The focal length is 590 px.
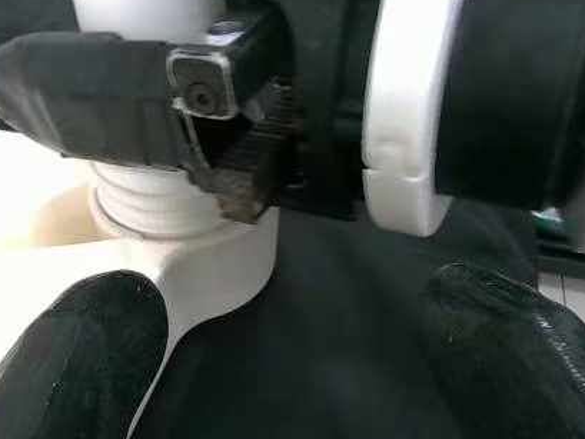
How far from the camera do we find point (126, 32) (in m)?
0.121

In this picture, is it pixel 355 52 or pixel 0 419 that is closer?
pixel 0 419

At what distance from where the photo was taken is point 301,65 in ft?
0.318

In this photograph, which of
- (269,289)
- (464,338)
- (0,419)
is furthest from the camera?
(269,289)

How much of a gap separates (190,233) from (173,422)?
6.3 cm

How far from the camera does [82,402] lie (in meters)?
0.065

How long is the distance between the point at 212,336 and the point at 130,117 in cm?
11.2

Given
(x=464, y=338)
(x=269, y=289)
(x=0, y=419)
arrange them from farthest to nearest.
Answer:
1. (x=269, y=289)
2. (x=464, y=338)
3. (x=0, y=419)

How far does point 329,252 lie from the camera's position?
23.4cm

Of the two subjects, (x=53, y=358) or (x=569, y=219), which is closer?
(x=53, y=358)

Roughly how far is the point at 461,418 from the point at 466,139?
0.042m

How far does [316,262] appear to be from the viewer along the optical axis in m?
0.230

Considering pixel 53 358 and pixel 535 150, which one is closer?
pixel 53 358

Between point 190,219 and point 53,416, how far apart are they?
0.339 feet

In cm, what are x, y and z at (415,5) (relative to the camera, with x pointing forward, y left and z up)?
(8.8, -1.8, 3.1)

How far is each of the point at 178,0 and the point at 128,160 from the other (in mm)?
34

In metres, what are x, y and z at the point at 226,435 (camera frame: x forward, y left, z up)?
(0.179, 0.021, -0.068)

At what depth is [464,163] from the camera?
96mm

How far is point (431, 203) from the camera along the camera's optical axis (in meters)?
0.101

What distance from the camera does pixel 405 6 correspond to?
89 mm

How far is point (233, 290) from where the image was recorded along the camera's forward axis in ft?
0.635

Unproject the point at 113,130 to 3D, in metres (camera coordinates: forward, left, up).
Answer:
(0.112, 0.035, 0.017)

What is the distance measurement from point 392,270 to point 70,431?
6.99 inches
